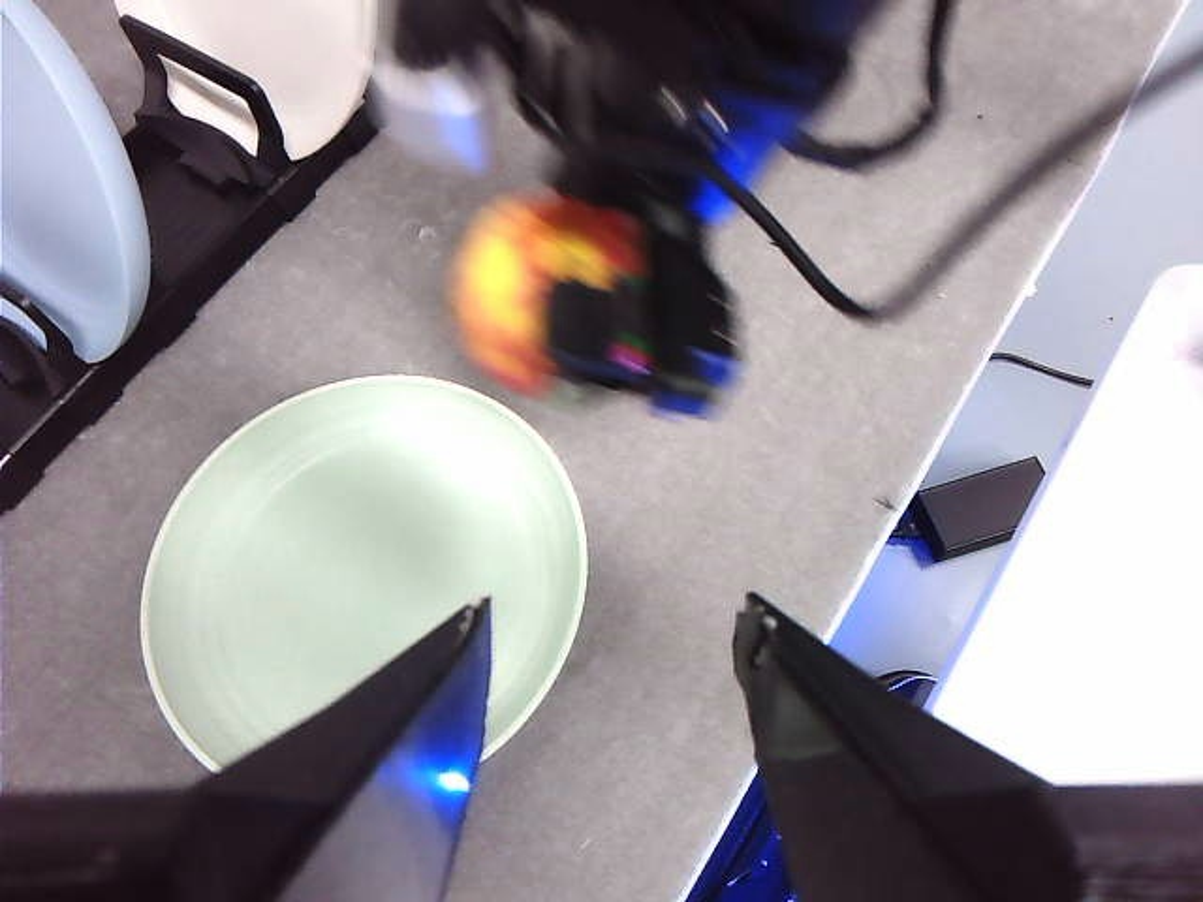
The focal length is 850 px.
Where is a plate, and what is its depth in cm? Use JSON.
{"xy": [382, 502], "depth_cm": 42.8}
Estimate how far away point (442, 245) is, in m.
0.490
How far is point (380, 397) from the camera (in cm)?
42.7
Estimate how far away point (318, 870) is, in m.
0.073
